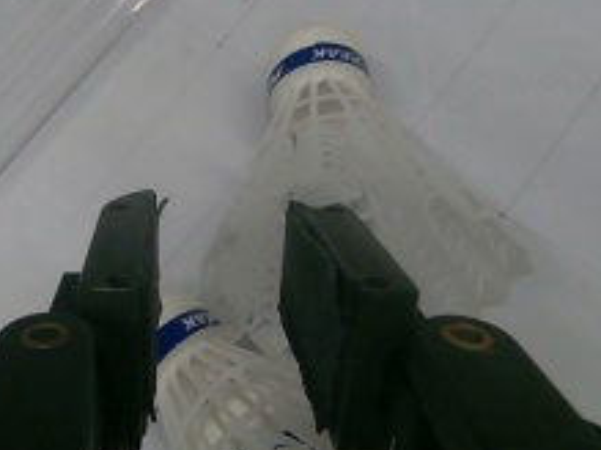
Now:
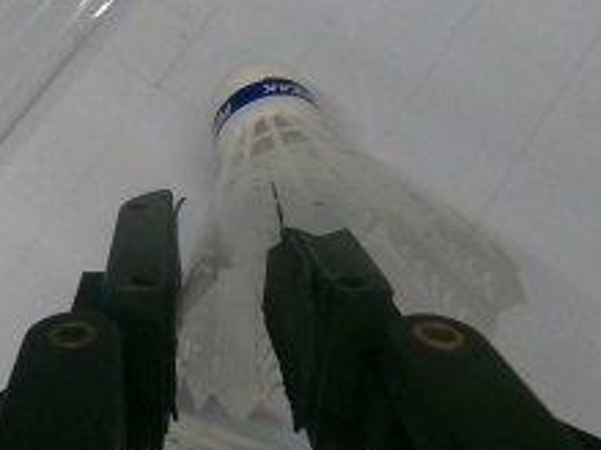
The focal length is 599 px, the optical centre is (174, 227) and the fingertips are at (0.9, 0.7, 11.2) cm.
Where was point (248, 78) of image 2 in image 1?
[301, 41]
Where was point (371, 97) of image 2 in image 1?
[424, 62]
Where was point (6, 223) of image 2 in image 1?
[71, 171]
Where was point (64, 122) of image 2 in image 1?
[128, 78]
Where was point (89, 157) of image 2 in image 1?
[150, 112]
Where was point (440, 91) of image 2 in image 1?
[493, 59]
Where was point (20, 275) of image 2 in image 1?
[82, 220]
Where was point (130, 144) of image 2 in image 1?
[189, 100]
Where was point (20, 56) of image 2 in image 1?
[88, 16]
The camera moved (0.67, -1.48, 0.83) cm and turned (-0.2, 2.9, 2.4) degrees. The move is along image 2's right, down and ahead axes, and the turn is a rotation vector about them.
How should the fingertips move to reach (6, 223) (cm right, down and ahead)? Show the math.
Same point in image 1: (71, 171)
Lens distortion: small
With the camera's turn undone = (71, 171) rotated by (0.2, -2.9, -2.4) degrees = (37, 173)
Parallax in y = 173 - 223 = -50 px
Pixels from centre = 173 - 227 = -54 px
Depth = (focal length · move down - pixels from centre · move ahead) / parallax = (599 · (-1.48) - (-54) · 0.83) / (-50) = (-886.52 - (-44.82)) / (-50) = -841.7 / (-50) = 16.8 cm
Right of the camera = (x - centre x) · depth / focal length = (6 - 174) · 16.8 / 599 = -4.7 cm
Down from the camera = (y - centre y) · depth / focal length = (223 - 227) · 16.8 / 599 = -0.1 cm
From the fingertips = (right, down, depth) - fingertips = (-4.7, -0.1, 16.8) - (0.9, 0.7, 11.2) = (-5.6, -0.8, 5.6) cm
Would closing now pinch that exact spot? no
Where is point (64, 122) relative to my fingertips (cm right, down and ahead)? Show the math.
Same point in image 1: (128, 78)
Lens distortion: small
With the camera's turn undone = (128, 78) rotated by (0.2, -2.9, -2.4) degrees = (91, 78)
Parallax in y = 78 - 122 = -44 px
Pixels from centre = 78 - 227 = -149 px
Depth = (focal length · move down - pixels from centre · move ahead) / parallax = (599 · (-1.48) - (-149) · 0.83) / (-44) = (-886.52 - (-123.67)) / (-44) = -762.85 / (-44) = 17.3 cm
Right of the camera = (x - centre x) · depth / focal length = (64 - 174) · 17.3 / 599 = -3.2 cm
Down from the camera = (y - centre y) · depth / focal length = (122 - 227) · 17.3 / 599 = -3.0 cm
From the fingertips = (right, down, depth) - fingertips = (-3.2, -3.0, 17.3) - (0.9, 0.7, 11.2) = (-4.1, -3.7, 6.1) cm
Would closing now pinch that exact spot? no
